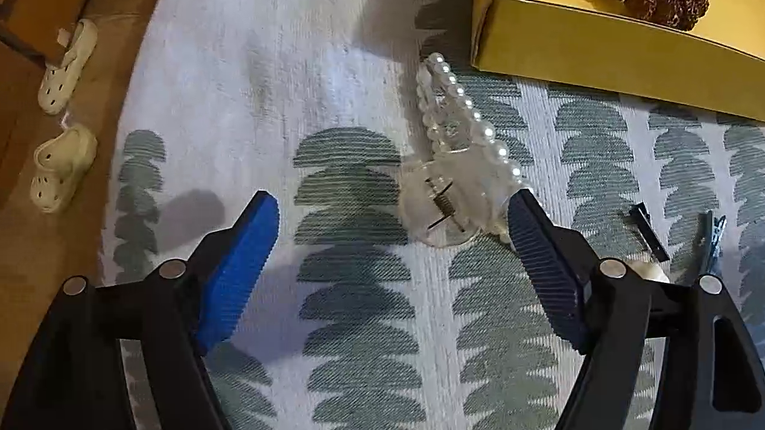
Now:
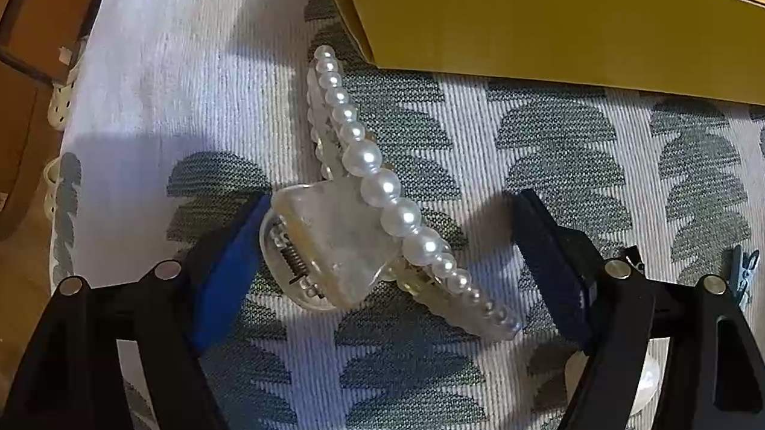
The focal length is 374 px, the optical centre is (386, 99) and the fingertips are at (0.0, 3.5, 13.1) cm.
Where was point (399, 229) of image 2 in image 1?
[510, 180]
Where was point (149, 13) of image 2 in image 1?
[252, 4]
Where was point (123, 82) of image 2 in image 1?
[222, 65]
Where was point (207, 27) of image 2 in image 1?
[330, 24]
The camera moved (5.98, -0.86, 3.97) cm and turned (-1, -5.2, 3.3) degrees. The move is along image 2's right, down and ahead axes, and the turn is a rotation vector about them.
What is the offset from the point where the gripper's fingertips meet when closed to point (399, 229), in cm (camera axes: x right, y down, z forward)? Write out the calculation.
In image 1: (510, 180)
Lens distortion: small
With the camera's turn undone = (510, 180) rotated by (1, 5.2, -3.3) degrees = (553, 167)
Shift in x = 553 - 399 = 154 px
Pixels from centre = 553 - 386 = 167 px
Depth = (focal length · move right - pixels from centre · move ahead) / shift = (374 · 5.98 - 167 · 3.97) / 154 = (2236.52 - 662.99) / 154 = 1573.53 / 154 = 10.2 cm
Right of the camera ≈ 0.4 cm
Down from the camera ≈ 3.8 cm
From the fingertips = (right, down, depth) - fingertips = (0.4, 3.8, 10.2) - (0.0, 3.5, 13.1) = (0.4, 0.3, -2.9) cm
Between the fingers? maybe
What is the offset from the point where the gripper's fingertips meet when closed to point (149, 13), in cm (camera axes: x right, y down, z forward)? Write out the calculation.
In image 1: (252, 4)
Lens distortion: too large to triangulate
Depth by eye ≈ 15.8 cm
Right of the camera ≈ -12.0 cm
Down from the camera ≈ -4.3 cm
From the fingertips = (right, down, depth) - fingertips = (-12.0, -4.3, 15.8) - (0.0, 3.5, 13.1) = (-12.0, -7.8, 2.7) cm
Between the fingers? no
